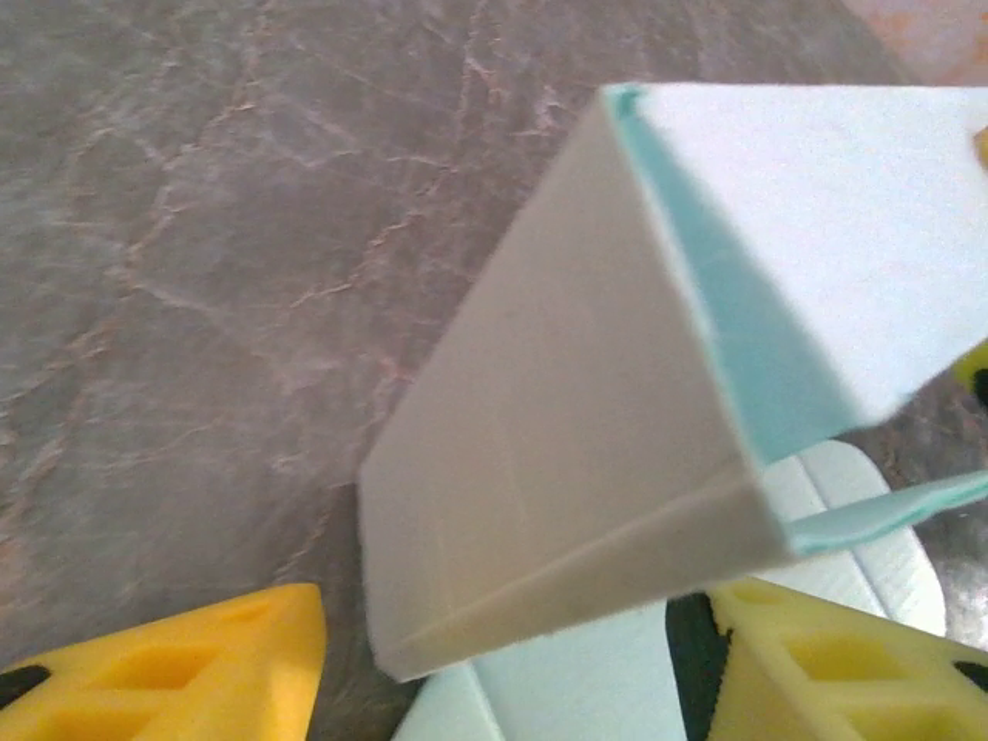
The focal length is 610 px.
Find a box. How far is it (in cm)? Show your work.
Pixel: (587, 463)
Endpoints: (673, 85), (673, 595)
Apparent span = 595 - 85 = 510 px
Real span ≈ 5.1 cm
Depth = focal length × real span / apparent span = 610 × 5.1 / 510 = 6.1 cm
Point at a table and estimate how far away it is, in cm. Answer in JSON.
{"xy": [201, 232], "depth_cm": 14.0}
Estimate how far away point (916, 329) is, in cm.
6.1
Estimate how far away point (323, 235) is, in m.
0.155
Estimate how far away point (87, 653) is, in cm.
6.8
